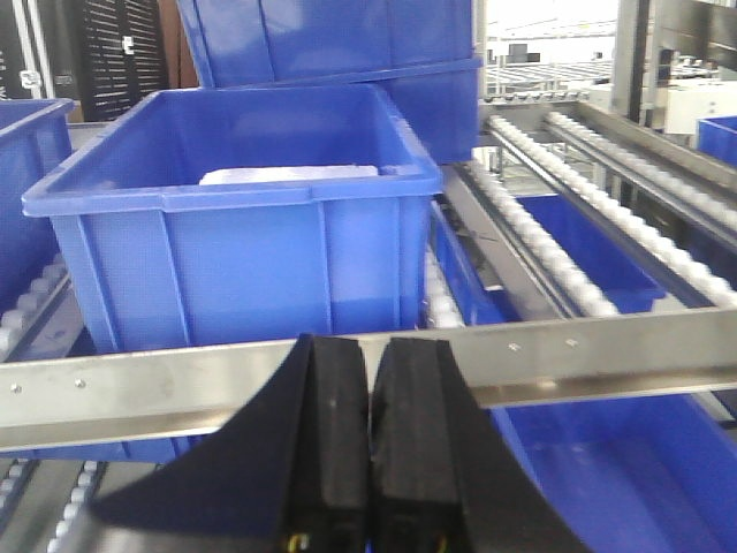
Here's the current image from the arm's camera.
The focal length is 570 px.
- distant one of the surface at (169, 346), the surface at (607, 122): the surface at (607, 122)
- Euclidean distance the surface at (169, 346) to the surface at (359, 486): 51.3 centimetres
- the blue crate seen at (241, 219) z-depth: 49.3 centimetres
